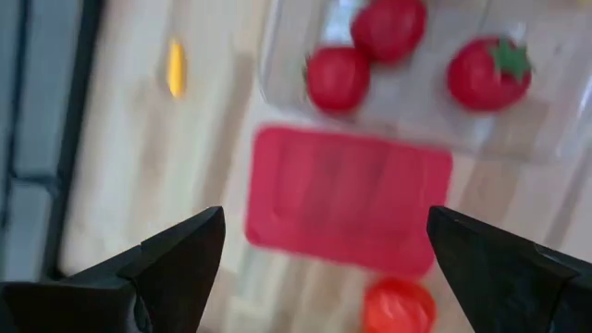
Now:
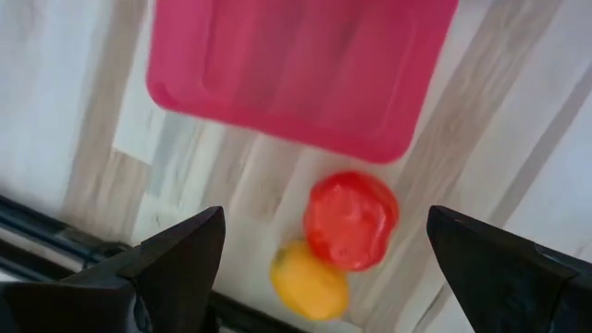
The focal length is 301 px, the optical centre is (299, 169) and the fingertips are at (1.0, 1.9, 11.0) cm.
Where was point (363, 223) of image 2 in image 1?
[407, 319]
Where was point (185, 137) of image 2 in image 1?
[262, 253]
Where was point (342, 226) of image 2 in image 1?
[391, 321]
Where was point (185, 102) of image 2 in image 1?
[265, 234]
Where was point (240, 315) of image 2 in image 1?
out of view
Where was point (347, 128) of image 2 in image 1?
[385, 240]
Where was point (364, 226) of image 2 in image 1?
[409, 321]
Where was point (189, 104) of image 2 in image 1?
[267, 235]
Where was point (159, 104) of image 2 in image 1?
[249, 240]
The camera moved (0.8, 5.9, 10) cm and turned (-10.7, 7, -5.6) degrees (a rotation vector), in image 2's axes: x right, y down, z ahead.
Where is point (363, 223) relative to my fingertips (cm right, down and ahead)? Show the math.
In image 1: (407, 319)
Lens distortion: small, but there's too little parallax to triangulate reliably
Depth ≈ 23.3 cm
Right of the camera = (x - centre x) × depth / focal length = (363 - 299) × 23.3 / 301 = 5.0 cm
Down from the camera = (y - centre y) × depth / focal length = (223 - 169) × 23.3 / 301 = 4.2 cm
From the fingertips = (right, down, depth) - fingertips = (5.0, 4.2, 23.3) - (1.0, 1.9, 11.0) = (4.0, 2.3, 12.3) cm
Between the fingers? no
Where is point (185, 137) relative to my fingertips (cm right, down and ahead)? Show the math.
In image 1: (262, 253)
Lens distortion: small
Corrected for the turn = (262, 253) rotated by (10.7, -7, 5.6) degrees = (220, 190)
Shift in y = 190 - 137 = 53 px
Pixels from centre = 190 - 169 = 21 px
Depth = (focal length × move down - pixels from centre × move ahead) / shift = (301 × 5.9 - 21 × 10) / 53 = (1775.9 - 210) / 53 = 1565.9 / 53 = 29.5 cm
Right of the camera = (x - centre x) × depth / focal length = (185 - 299) × 29.5 / 301 = -11.2 cm
Down from the camera = (y - centre y) × depth / focal length = (137 - 169) × 29.5 / 301 = -3.1 cm
From the fingertips = (right, down, depth) - fingertips = (-11.2, -3.1, 29.5) - (1.0, 1.9, 11.0) = (-12.2, -5.0, 18.5) cm
Between the fingers? no
